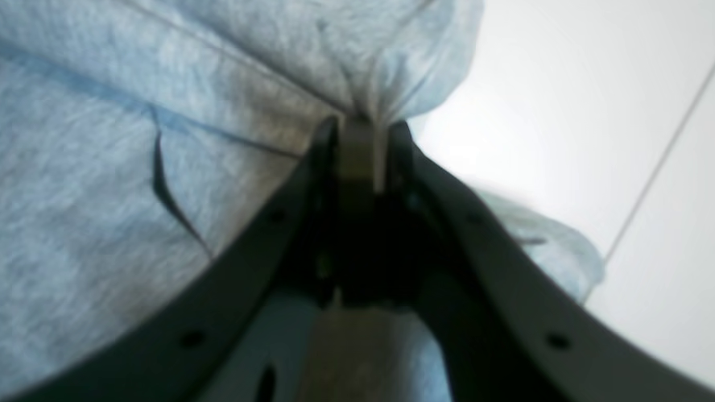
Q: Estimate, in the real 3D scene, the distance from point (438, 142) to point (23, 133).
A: 15.8 cm.
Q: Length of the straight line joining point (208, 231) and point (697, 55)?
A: 19.5 cm.
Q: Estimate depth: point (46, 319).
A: 16.9 cm.
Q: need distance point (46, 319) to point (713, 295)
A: 25.5 cm.
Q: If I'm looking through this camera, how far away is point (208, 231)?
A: 15.7 cm.
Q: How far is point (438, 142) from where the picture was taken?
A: 17.4 cm.
